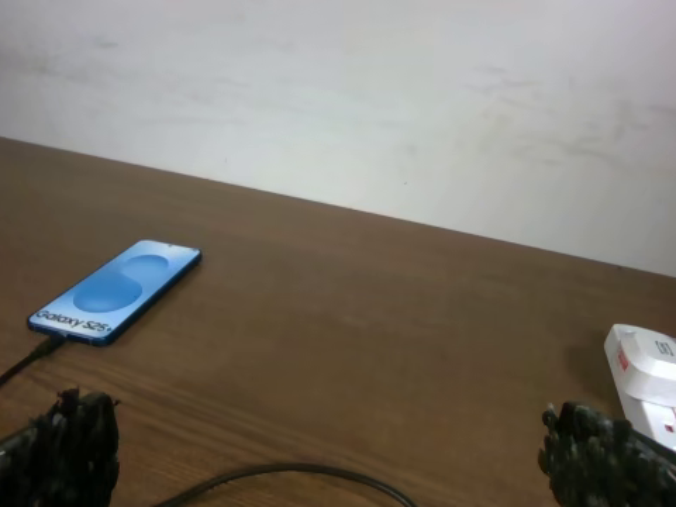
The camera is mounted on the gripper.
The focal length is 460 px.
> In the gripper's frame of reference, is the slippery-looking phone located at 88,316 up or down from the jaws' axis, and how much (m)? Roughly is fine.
0.13m down
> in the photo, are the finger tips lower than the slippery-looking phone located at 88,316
Yes
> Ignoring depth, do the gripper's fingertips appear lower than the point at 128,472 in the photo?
No
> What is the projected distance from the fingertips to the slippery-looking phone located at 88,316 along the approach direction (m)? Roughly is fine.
Approx. 0.24m
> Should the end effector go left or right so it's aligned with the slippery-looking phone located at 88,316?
Left
